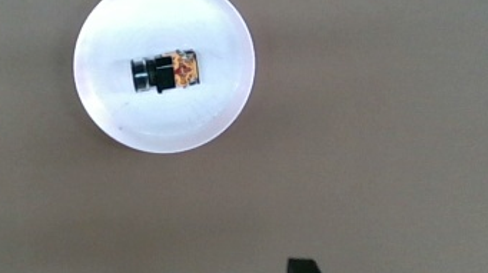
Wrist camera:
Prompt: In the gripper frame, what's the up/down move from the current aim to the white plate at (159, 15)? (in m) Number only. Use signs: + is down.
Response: -0.069

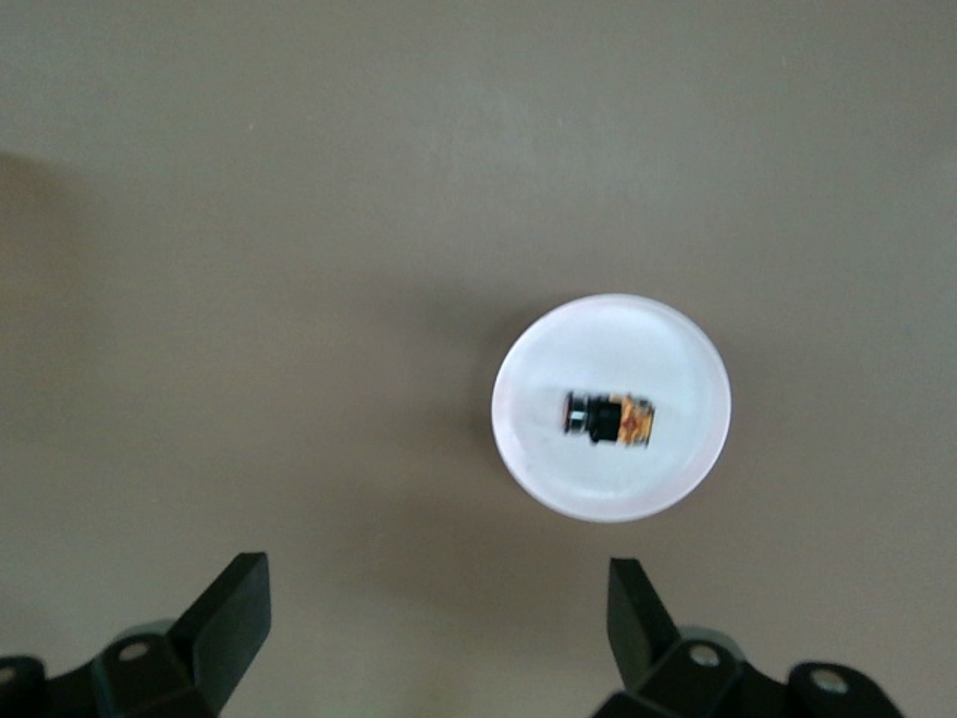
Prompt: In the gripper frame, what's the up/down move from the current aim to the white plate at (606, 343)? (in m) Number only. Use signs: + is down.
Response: -0.040

